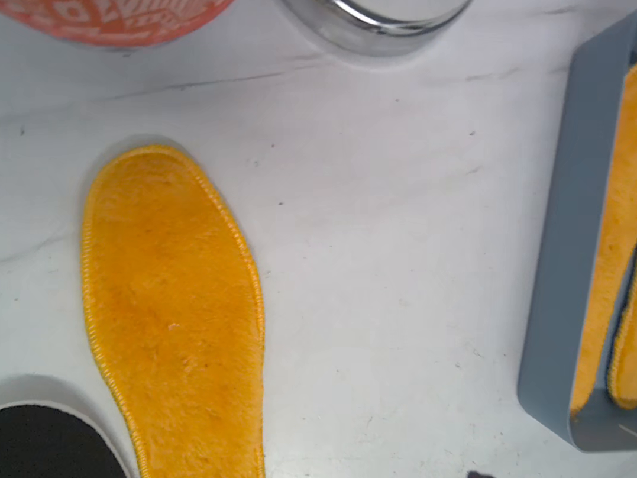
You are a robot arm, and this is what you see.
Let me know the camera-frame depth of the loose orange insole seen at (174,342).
181 mm
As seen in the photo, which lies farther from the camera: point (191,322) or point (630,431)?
point (630,431)
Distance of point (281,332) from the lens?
212 mm
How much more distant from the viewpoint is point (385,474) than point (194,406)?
57 mm
